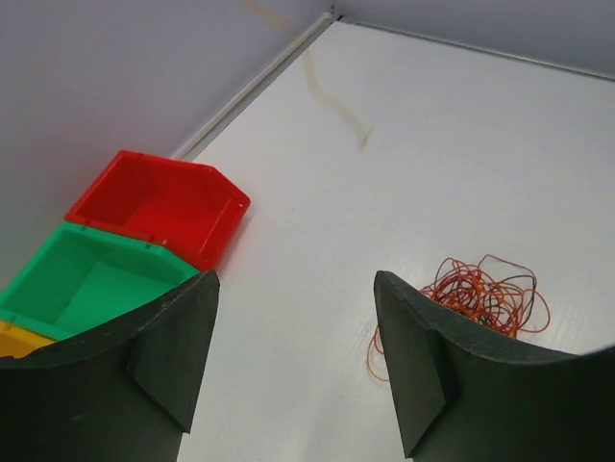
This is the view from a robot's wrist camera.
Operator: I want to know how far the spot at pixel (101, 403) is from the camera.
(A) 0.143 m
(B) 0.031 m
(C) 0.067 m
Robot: (C)
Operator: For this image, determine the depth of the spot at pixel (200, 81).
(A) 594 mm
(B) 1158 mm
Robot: (A)
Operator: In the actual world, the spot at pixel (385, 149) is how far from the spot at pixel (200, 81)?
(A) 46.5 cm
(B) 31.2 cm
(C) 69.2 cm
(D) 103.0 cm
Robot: (B)
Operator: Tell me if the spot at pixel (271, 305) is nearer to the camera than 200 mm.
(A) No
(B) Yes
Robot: (A)
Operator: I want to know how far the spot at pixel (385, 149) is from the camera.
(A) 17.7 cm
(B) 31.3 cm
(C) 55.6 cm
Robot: (C)
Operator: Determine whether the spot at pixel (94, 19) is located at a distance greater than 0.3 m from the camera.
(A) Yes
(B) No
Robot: (A)
